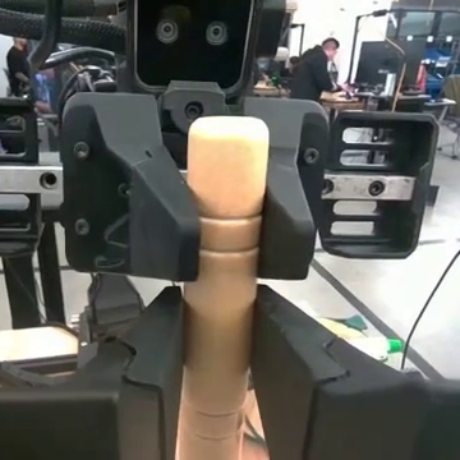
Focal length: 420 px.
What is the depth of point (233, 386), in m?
0.095
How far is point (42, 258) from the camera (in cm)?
129.9
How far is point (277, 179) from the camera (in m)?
0.093
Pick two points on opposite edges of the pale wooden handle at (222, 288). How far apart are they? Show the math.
Physical size ≈ 1.6 cm
Endpoints: (184, 287), (256, 289)
Apparent size = √((256 − 184)² + (289 − 287)²) = 72 px
